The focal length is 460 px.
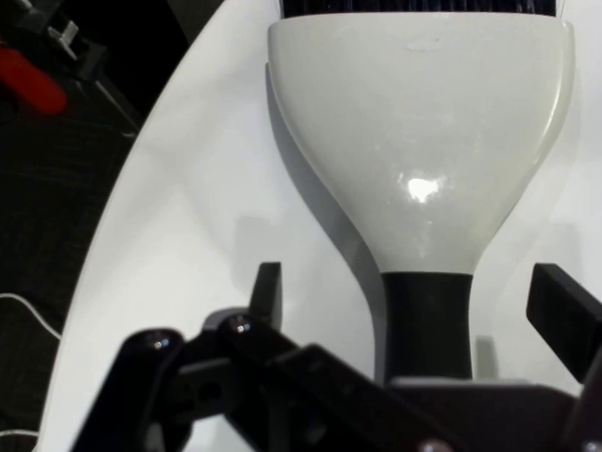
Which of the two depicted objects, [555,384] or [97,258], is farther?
[97,258]

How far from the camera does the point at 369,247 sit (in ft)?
0.637

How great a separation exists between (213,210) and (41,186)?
1.089m

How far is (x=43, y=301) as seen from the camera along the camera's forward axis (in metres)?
1.063

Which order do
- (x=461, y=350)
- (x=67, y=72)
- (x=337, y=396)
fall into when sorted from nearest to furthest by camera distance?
(x=337, y=396) → (x=461, y=350) → (x=67, y=72)

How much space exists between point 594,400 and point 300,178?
16.4 centimetres

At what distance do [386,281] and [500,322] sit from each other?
6.0 centimetres

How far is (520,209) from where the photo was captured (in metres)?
0.216

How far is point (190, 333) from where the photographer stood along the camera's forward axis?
208mm

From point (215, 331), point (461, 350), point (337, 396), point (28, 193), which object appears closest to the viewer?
point (337, 396)

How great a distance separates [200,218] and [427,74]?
0.402ft

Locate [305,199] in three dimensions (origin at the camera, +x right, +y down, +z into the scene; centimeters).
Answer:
(0.2, -1.3, 22.2)

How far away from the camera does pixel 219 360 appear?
11.2 centimetres

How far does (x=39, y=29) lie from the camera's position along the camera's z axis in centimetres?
21.5

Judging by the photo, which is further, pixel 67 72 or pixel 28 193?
pixel 28 193

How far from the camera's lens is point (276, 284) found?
14.0 cm

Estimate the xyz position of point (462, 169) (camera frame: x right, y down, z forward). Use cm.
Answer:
(6.8, -2.4, 19.2)

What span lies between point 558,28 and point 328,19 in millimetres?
104

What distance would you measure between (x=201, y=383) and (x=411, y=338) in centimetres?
9.3

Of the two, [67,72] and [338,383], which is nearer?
[338,383]

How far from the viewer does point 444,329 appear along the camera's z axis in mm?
177

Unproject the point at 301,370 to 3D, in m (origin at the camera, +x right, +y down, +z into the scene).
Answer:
(0.000, 0.028, 0.090)

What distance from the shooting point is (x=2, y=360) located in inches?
40.19
